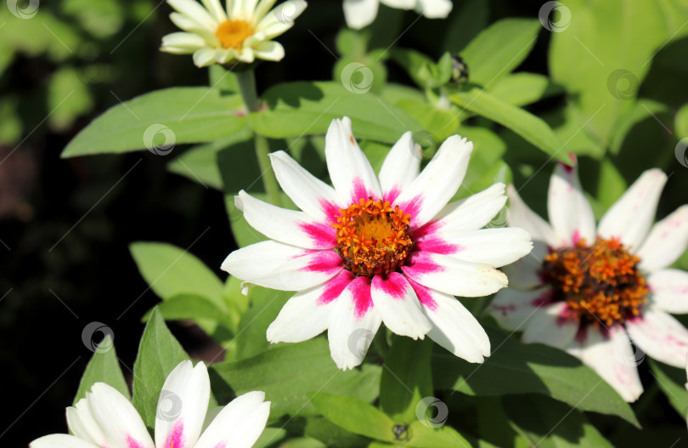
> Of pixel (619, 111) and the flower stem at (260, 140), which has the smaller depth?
The flower stem at (260, 140) is closest.
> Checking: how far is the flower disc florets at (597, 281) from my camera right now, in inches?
Somewhere near 8.5in.
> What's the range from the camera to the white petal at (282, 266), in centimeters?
About 17.7cm from the camera.
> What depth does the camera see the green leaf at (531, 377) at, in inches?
The depth is 7.6in.
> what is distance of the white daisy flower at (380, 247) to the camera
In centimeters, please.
That's 18.0cm.
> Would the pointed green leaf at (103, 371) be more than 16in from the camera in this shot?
no
